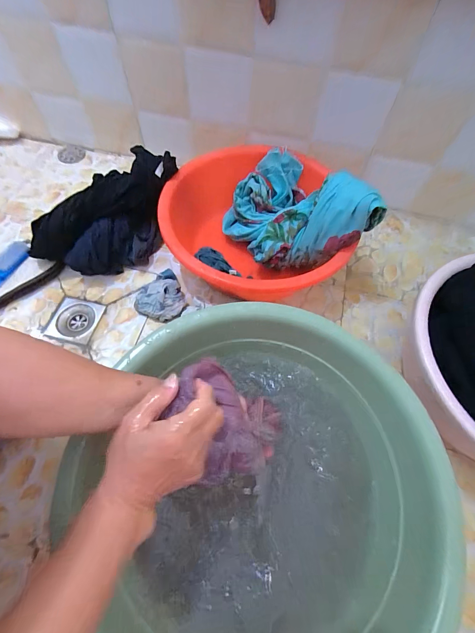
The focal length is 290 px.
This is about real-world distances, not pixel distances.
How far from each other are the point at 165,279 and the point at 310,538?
19.77 inches

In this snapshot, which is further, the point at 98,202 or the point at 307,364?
the point at 98,202

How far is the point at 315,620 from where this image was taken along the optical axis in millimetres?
339

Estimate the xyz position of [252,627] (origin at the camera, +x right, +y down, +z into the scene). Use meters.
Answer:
(0.017, 0.354, 0.334)

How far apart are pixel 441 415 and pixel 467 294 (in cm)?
21.3

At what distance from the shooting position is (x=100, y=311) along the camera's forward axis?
634 mm

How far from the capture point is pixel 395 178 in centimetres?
72.4

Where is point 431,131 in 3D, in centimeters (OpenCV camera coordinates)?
(41.9, -40.0, 63.4)

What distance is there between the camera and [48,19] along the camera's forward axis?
53.9 centimetres

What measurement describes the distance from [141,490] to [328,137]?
76.2 cm

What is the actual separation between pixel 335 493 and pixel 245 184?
61.8cm

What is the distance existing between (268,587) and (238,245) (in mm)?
607

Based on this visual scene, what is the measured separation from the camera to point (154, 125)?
726 millimetres

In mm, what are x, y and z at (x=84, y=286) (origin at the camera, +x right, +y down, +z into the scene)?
(-333, -65, 637)

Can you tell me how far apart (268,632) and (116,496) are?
25.4 cm

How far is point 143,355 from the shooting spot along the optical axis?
42.3 cm

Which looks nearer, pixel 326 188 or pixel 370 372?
pixel 370 372

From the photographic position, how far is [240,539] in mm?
385

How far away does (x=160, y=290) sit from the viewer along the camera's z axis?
58.9cm

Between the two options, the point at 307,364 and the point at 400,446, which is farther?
the point at 307,364

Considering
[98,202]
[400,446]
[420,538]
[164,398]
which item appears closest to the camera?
[164,398]

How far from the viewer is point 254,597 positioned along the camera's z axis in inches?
13.83

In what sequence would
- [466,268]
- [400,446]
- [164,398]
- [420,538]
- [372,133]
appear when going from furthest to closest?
[372,133] → [466,268] → [400,446] → [420,538] → [164,398]
